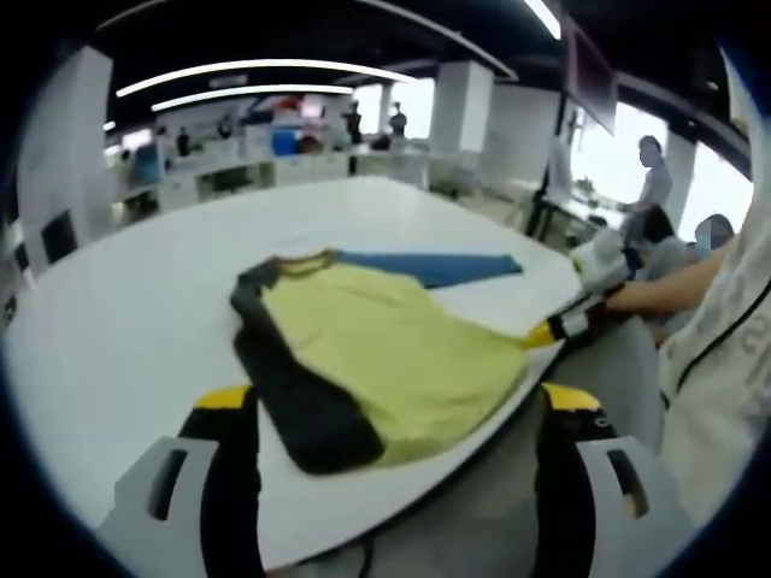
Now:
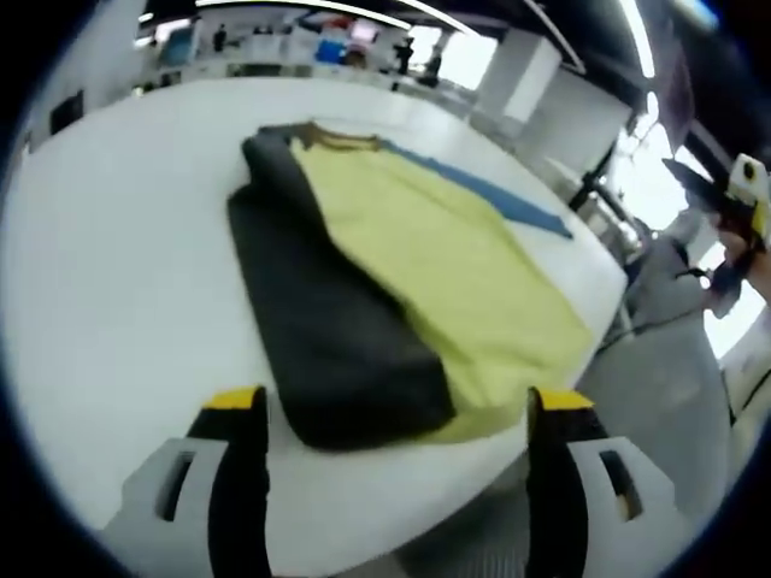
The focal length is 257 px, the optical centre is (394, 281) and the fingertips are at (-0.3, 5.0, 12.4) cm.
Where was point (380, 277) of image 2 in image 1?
[332, 380]
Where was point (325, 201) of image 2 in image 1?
[289, 334]
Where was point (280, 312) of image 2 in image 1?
[279, 407]
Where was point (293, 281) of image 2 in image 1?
[282, 390]
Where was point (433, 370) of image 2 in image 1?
[365, 427]
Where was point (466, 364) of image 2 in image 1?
[391, 420]
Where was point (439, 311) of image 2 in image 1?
[375, 391]
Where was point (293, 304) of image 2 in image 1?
[285, 402]
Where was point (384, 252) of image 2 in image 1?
[337, 359]
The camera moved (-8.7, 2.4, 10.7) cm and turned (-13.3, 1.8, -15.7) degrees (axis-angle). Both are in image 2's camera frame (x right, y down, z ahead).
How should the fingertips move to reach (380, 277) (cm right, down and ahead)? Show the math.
Match in image 1: (332, 380)
Lens distortion: too large to triangulate
Estimated depth ≈ 16.8 cm
Right of the camera = (x - centre x) * depth / focal length = (380 - 394) * 16.8 / 257 = -0.9 cm
Down from the camera = (y - centre y) * depth / focal length = (277 - 281) * 16.8 / 257 = -0.3 cm
From the fingertips = (right, down, depth) - fingertips = (-0.9, -0.3, 16.8) - (-0.3, 5.0, 12.4) = (-0.6, -5.3, 4.4) cm
Between the fingers? no
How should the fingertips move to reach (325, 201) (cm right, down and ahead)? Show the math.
Match in image 1: (289, 334)
Lens distortion: too large to triangulate
Estimated depth ≈ 22.4 cm
Right of the camera ≈ -6.4 cm
Down from the camera ≈ -7.4 cm
From the fingertips = (right, down, depth) - fingertips = (-6.4, -7.4, 22.4) - (-0.3, 5.0, 12.4) = (-6.1, -12.4, 10.0) cm
Between the fingers? no
